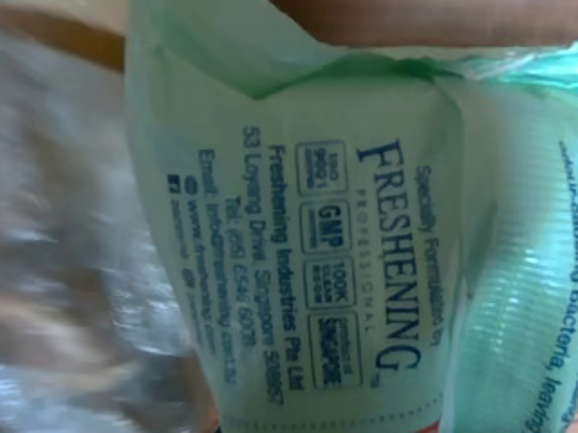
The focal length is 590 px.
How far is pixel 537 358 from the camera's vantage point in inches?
2.58

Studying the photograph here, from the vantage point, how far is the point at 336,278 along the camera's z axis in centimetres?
6.5

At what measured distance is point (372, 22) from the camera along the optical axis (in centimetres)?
11.3

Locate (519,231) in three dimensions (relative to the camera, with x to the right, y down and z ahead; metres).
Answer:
(0.028, 0.002, 0.068)

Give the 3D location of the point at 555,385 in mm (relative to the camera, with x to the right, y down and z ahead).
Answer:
(31, 20, 65)

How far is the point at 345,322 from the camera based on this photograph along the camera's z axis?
6.4cm

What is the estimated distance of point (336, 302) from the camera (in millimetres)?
65

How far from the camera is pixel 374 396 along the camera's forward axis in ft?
0.207

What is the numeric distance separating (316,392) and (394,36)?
0.076 metres

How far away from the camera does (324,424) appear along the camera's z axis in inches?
2.50

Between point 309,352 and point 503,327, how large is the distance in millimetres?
23

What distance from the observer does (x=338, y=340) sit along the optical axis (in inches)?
2.53

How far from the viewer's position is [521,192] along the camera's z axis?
0.228 ft

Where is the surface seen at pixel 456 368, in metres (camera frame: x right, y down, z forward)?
(0.019, 0.018, 0.066)
